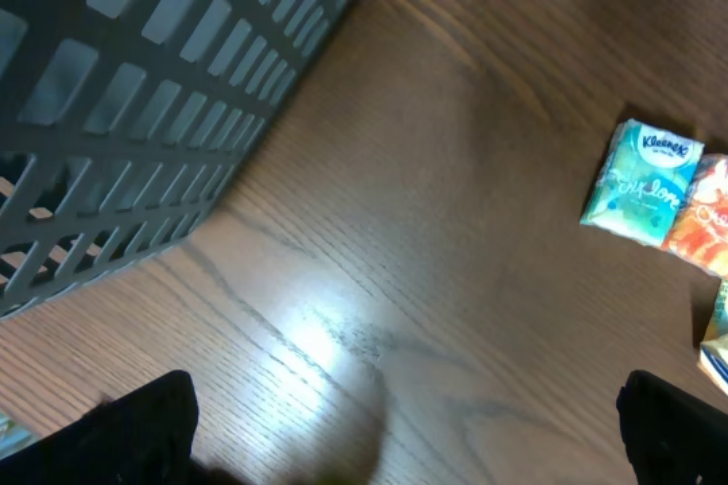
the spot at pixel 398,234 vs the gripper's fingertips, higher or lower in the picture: higher
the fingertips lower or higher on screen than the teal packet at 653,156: lower
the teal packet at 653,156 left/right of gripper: right
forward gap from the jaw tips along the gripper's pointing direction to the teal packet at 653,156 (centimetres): 20.9
